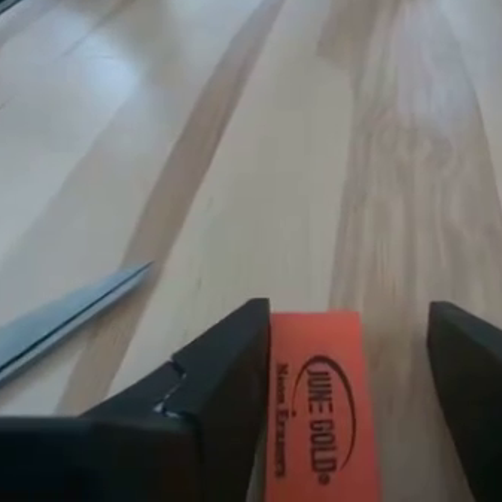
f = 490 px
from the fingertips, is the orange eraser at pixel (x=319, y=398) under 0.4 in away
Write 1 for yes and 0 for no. 0
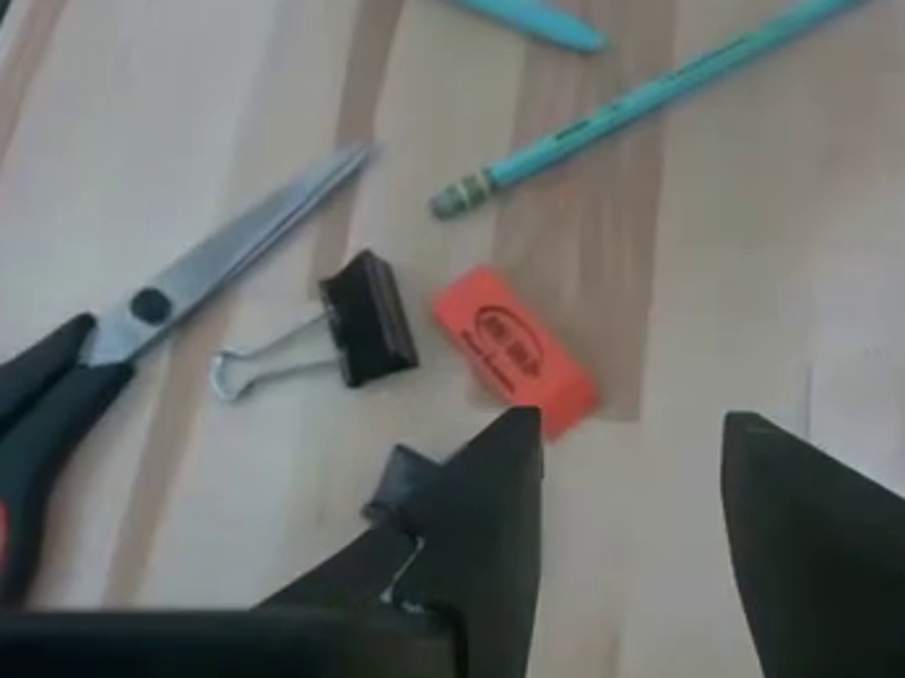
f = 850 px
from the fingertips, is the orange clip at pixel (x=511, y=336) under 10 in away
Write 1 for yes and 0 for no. 1
